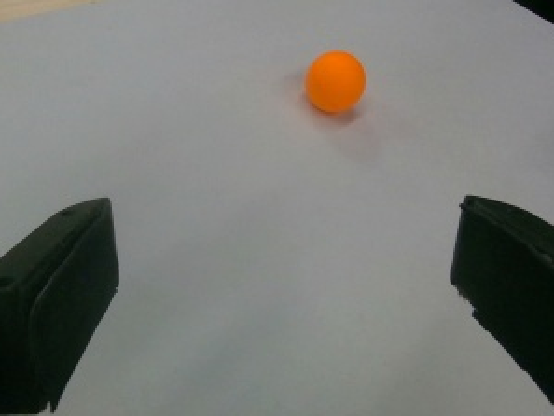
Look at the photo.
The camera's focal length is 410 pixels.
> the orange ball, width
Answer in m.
About 0.038 metres.
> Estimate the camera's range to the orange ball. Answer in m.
About 0.258 metres.
